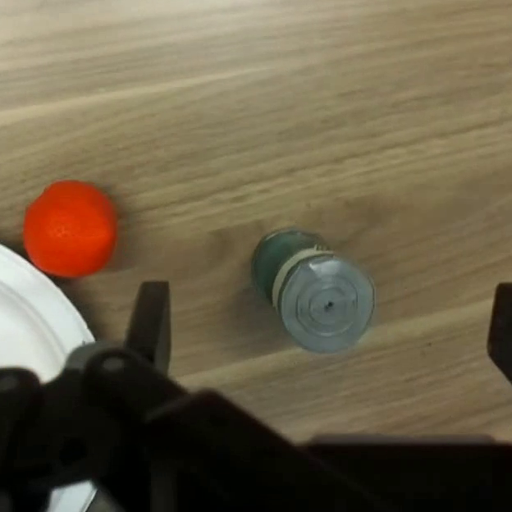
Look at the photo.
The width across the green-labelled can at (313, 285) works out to 3.8 cm.
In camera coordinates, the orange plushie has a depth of 26.7 cm.
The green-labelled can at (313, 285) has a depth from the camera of 26.4 cm.
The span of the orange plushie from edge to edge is 4.2 cm.
